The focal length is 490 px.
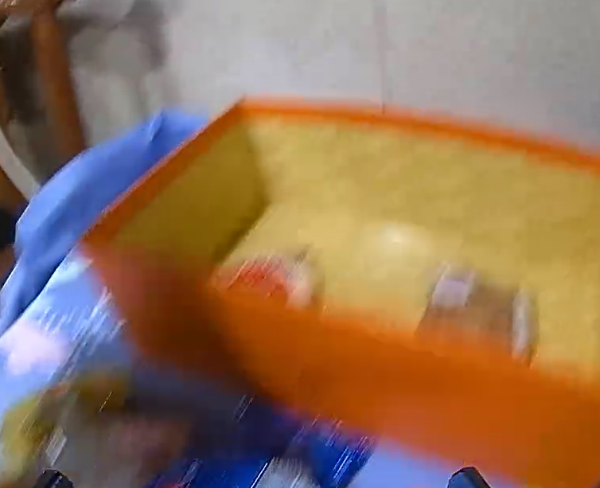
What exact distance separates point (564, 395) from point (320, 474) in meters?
0.155

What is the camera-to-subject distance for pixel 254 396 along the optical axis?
31.2 cm

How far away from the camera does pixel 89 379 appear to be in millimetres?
306

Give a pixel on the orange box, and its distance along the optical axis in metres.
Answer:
(387,394), 0.235 metres

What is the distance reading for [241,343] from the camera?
0.268 metres

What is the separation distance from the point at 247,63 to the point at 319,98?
0.096 metres

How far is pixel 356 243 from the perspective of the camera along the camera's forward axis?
0.434 m

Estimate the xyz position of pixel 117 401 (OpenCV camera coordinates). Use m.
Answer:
(-0.122, 0.102, 0.297)

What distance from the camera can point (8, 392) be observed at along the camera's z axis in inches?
13.62

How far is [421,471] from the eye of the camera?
262 millimetres

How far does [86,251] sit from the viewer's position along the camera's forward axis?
0.282m

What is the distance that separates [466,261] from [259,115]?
0.722 ft

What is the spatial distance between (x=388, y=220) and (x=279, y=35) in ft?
0.799

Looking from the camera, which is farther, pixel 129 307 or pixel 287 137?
pixel 287 137

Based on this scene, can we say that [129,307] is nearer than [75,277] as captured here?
Yes

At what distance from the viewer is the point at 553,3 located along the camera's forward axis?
35.9 cm

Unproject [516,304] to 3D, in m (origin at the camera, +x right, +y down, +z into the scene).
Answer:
(0.153, 0.037, 0.321)

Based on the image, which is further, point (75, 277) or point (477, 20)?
point (75, 277)
